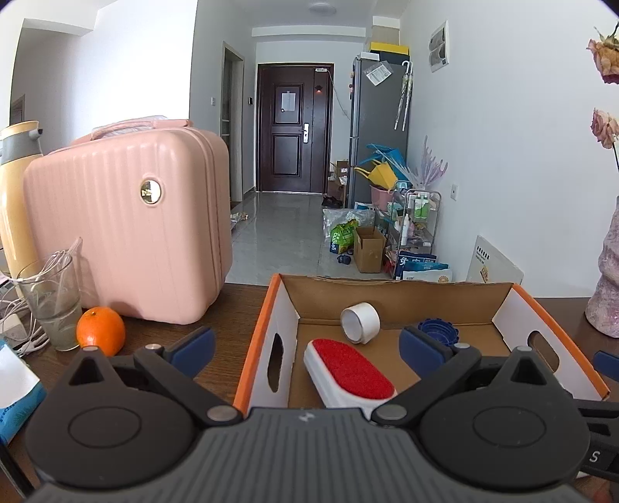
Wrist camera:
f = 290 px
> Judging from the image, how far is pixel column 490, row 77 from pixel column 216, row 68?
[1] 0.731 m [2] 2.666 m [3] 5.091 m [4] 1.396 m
2
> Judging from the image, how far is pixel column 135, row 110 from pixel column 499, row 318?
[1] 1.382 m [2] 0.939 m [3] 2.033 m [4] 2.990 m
4
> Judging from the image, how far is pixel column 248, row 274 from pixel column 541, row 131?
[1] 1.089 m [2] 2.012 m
2
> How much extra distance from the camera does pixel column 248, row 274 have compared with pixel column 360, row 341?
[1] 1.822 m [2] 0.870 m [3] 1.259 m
1
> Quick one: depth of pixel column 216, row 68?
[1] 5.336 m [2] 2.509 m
2
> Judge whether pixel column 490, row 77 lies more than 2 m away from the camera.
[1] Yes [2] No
2
